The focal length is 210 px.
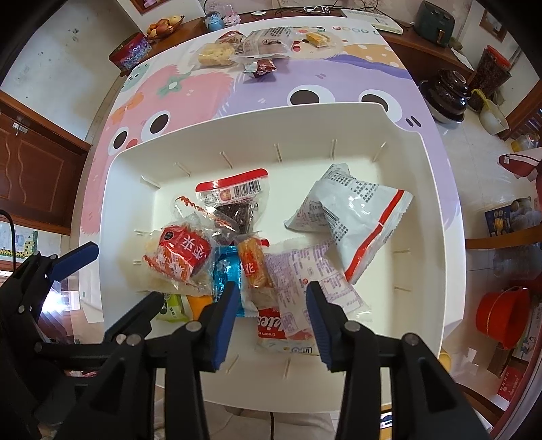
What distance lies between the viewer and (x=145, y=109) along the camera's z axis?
0.30 m

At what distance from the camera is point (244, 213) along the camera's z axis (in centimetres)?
22.0

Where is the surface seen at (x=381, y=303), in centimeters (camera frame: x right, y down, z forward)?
(11.8, 7.5, 19.1)

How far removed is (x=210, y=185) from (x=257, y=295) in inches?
5.57

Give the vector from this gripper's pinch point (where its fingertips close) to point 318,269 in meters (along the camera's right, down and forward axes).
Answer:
(0.036, -0.008, 0.030)

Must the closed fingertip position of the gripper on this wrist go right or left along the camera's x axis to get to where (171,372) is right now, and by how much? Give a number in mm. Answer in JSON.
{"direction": "left", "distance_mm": 34}

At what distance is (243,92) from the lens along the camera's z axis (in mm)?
262

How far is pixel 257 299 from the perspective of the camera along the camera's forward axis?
0.20m

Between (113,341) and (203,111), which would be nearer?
(113,341)

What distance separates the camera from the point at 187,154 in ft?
0.67

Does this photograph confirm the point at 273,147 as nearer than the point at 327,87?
Yes

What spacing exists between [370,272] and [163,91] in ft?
1.55

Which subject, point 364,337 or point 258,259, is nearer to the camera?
point 364,337

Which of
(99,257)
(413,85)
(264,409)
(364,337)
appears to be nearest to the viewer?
(364,337)

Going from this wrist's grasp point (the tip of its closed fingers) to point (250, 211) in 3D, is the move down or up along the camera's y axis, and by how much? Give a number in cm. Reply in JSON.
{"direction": "up", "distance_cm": 6.1}

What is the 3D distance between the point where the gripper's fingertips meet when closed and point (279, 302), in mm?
56

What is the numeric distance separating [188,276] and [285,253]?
0.290ft

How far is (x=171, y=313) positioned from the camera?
0.21m

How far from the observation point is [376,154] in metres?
0.20

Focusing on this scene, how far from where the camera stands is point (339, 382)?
5.71 inches

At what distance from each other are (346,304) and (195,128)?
20.3 cm

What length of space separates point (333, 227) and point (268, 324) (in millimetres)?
118

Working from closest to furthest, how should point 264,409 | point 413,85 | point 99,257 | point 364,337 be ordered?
point 364,337, point 264,409, point 99,257, point 413,85

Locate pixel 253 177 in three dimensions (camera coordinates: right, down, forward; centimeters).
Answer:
(-2.1, -6.4, 23.3)

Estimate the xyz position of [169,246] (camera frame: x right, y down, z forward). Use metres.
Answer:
(-0.086, 0.011, 0.159)

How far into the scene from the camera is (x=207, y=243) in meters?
0.18

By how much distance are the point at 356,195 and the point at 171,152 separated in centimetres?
18.9
